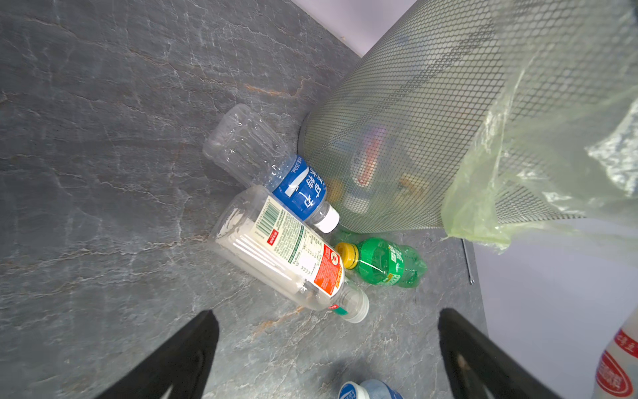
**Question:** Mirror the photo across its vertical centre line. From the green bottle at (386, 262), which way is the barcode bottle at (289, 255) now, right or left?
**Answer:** right

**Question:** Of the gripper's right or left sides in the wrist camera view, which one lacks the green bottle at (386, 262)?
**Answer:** left

